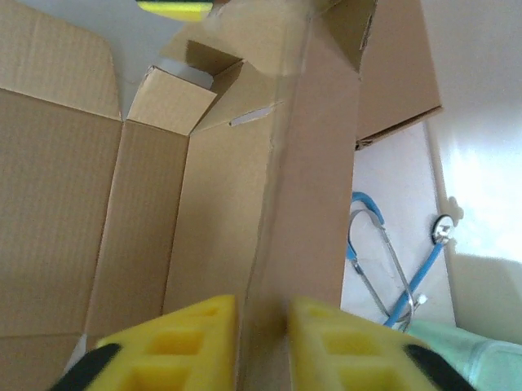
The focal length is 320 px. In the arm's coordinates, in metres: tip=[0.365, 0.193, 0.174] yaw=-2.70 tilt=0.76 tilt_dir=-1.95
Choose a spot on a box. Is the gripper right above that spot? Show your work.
Box: at (147, 187)
Going straight down, the gripper lands at: (264, 309)
Offset right in the image ≈ 0.007 m (measured parallel to the ground, though from here the point appears left of the landing spot)
Offset up in the image ≈ 0.041 m
Image right, in the arm's axes = (cos(yaw), sin(yaw)) = (cos(-2.70), sin(-2.70)) = (-0.904, -0.427)
Image up, in the arm's axes = (-sin(yaw), cos(yaw)) = (0.427, -0.904)
Move = offset right × image right + offset up × image up = 0.007 × (-0.904, -0.427) + 0.041 × (0.427, -0.904) = (0.011, -0.040) m
Target = tip + move = (0.365, 0.193) + (0.011, -0.040) = (0.376, 0.153) m
Distance to move = √(0.011² + (-0.040)²) = 0.041 m
Lined up (within 0.02 m)? 0.041 ≥ 0.02, so no
